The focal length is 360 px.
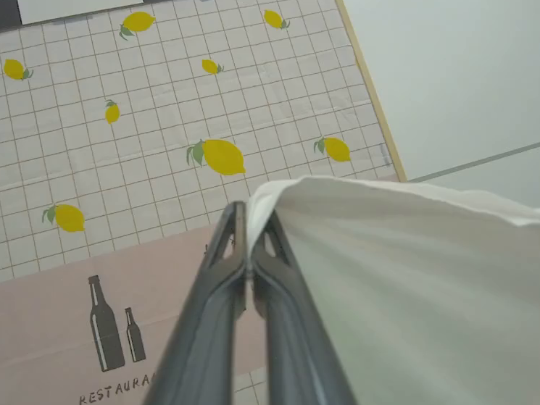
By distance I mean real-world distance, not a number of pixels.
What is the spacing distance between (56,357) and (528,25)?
1.611 m

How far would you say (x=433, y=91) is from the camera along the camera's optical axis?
1.065 m

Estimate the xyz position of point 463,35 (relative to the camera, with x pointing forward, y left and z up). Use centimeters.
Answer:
(111.2, -59.6, 51.6)

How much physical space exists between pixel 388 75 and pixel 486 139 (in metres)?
0.341

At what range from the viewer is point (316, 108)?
0.924 m

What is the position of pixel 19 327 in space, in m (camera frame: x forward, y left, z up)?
(0.667, 0.504, -0.253)

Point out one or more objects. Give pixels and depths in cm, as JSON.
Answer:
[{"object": "backdrop", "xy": [64, 155], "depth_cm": 73.5}]

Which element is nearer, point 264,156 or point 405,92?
point 264,156

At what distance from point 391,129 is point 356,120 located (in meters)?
0.142

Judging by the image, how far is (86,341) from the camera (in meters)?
0.684

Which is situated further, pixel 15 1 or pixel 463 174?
pixel 463 174

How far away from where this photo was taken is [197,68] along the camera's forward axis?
0.849m

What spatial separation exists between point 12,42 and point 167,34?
358mm

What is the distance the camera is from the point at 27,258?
2.269 feet

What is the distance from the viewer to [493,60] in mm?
1117

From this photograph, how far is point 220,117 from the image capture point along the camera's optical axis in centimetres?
84.8

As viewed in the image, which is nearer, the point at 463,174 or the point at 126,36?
the point at 126,36

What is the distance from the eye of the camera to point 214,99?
33.45 inches
